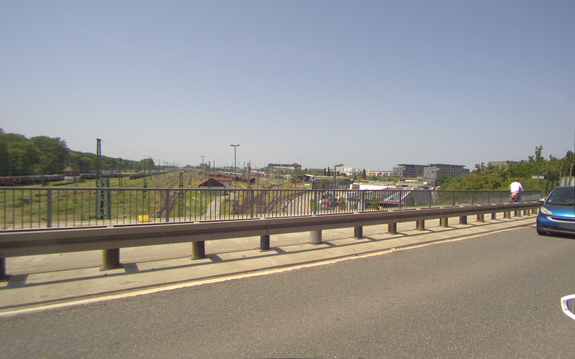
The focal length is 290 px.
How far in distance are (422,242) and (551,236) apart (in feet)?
14.4

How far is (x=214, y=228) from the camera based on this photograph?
17.0 feet

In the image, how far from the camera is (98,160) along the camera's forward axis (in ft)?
168

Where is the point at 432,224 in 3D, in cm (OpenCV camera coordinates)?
(461, 132, 951)

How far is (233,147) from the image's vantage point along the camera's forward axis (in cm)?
3347

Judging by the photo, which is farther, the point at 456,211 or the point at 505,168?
the point at 505,168

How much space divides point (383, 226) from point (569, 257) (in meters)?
4.02

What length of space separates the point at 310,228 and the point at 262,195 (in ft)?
9.92

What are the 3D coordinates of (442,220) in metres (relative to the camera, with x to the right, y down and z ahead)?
(4.93, 1.22, 9.53)

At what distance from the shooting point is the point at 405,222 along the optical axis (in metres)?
9.68

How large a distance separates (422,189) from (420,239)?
7.06 meters

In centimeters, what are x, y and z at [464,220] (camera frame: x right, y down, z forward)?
(629, 134, 1061)

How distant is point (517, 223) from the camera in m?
11.3

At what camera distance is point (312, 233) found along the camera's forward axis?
6545 mm

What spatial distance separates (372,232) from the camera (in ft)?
25.6

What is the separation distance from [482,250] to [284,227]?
14.8ft

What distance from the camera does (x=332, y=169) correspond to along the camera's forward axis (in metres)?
24.7

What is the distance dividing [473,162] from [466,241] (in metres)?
67.2

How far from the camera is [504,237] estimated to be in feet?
27.2

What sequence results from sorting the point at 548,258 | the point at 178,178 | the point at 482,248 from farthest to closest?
the point at 178,178, the point at 482,248, the point at 548,258

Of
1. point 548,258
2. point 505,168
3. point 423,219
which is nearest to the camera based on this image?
point 548,258

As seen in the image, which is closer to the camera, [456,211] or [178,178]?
[456,211]

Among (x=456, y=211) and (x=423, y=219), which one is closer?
(x=456, y=211)
